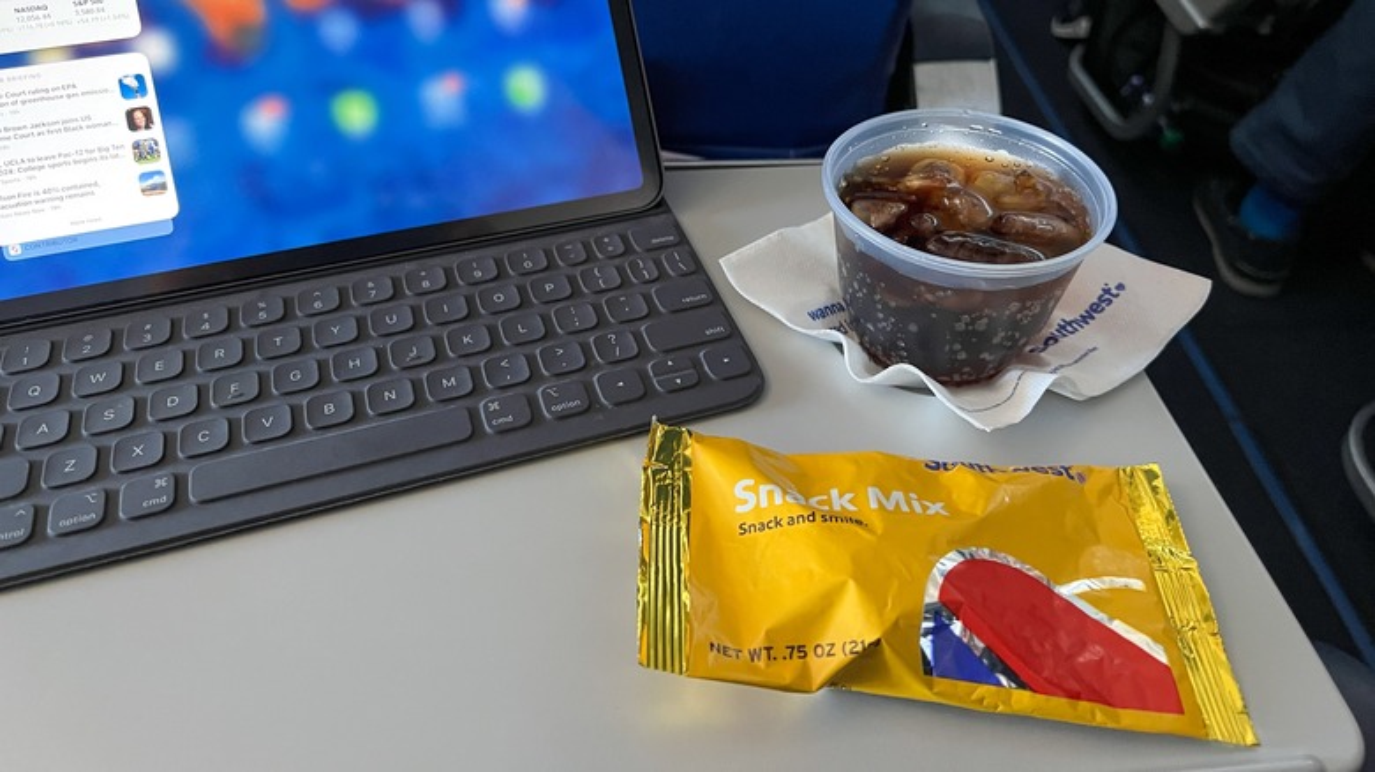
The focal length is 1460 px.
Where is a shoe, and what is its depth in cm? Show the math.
Position in the image: (1240, 242)
Endpoints: (1201, 184), (1275, 295)
Apparent span = √((1275 − 1201)² + (295 − 184)²) = 133 px
Actual span ≈ 10.1 cm
Depth = focal length × actual span / apparent span = 1460 × 10.1 / 133 = 110.9 cm
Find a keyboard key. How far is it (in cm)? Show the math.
Position in the image: (327, 453)
Endpoints: (189, 485), (468, 422)
Apparent span = √((468 − 189)² + (485 − 422)²) = 286 px
Actual span ≈ 8.2 cm
Depth = focal length × actual span / apparent span = 1460 × 8.2 / 286 = 41.9 cm
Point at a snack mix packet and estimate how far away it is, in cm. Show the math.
Position in the image: (933, 582)
Endpoints: (642, 534), (1218, 635)
Apparent span = √((1218 − 642)² + (635 − 534)²) = 585 px
Actual span ≈ 15.3 cm
Depth = focal length × actual span / apparent span = 1460 × 15.3 / 585 = 38.2 cm
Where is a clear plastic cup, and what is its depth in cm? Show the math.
Position in the image: (952, 289)
Endpoints: (906, 360), (1016, 120)
Apparent span = √((1016 − 906)² + (360 − 120)²) = 264 px
Actual span ≈ 8.1 cm
Depth = focal length × actual span / apparent span = 1460 × 8.1 / 264 = 44.8 cm
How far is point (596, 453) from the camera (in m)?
0.43
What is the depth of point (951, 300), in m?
0.43
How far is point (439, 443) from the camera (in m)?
0.43
